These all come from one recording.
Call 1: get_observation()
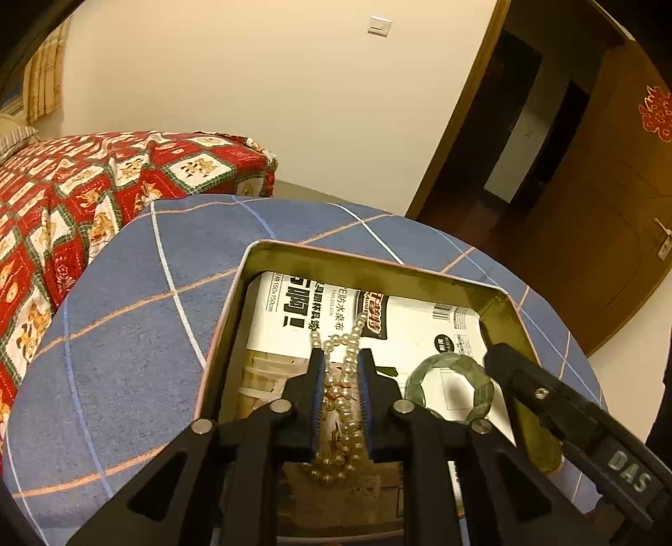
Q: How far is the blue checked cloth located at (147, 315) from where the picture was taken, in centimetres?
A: Approx. 13.0 cm.
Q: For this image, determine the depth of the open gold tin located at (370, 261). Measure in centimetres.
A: Approx. 15.9 cm.
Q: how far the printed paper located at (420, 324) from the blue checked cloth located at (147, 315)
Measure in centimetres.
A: Approx. 19.1 cm.
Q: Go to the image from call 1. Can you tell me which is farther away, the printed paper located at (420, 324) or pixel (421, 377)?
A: The printed paper located at (420, 324).
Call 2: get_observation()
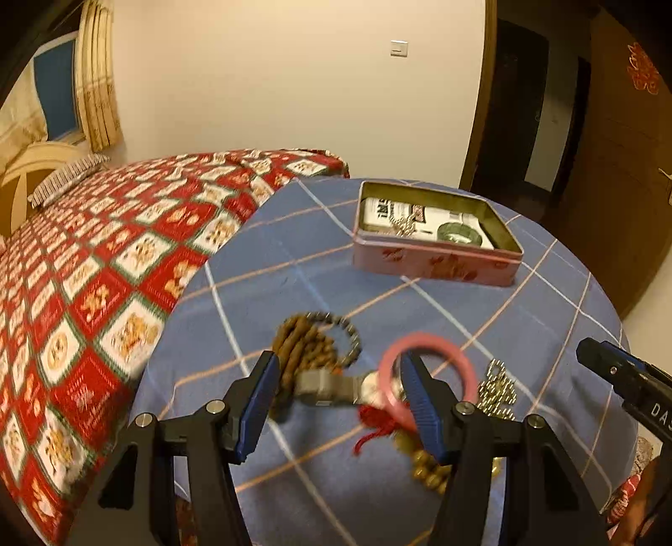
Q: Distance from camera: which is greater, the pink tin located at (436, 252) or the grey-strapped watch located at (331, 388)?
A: The pink tin.
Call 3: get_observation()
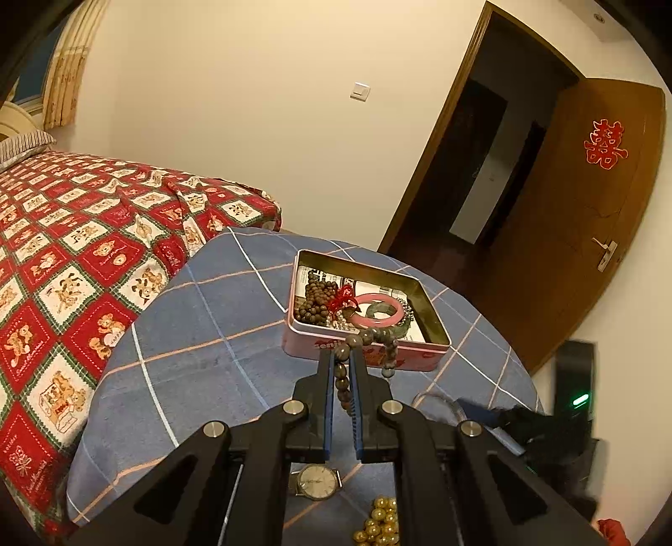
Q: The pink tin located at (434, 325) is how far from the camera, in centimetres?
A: Approx. 33.1 cm.
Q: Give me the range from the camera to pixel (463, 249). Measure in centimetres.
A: Approx. 312.7 cm.
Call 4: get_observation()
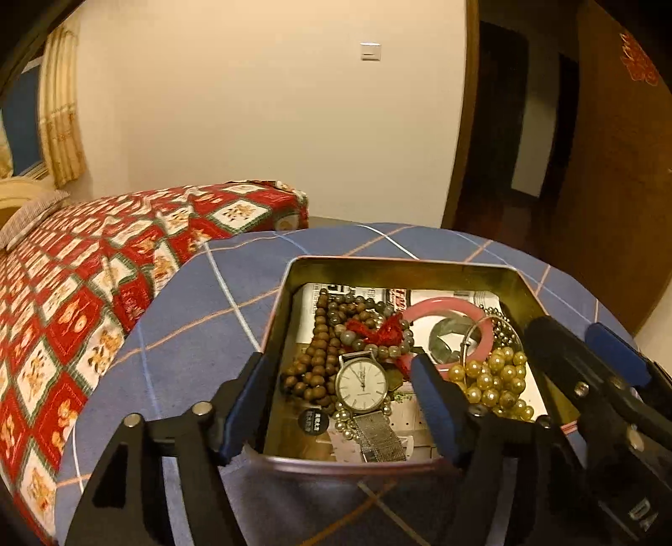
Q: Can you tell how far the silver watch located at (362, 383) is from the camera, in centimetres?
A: Approx. 13.8 cm.
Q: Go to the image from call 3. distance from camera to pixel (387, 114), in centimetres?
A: Approx. 111.4 cm.
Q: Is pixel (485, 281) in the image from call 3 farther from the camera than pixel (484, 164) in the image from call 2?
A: No.
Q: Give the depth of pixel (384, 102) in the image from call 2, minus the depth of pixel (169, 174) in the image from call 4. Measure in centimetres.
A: -26.5 cm.
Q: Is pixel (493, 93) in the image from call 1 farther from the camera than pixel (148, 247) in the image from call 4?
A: Yes.
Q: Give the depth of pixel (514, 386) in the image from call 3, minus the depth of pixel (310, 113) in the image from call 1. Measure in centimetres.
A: -67.7 cm.
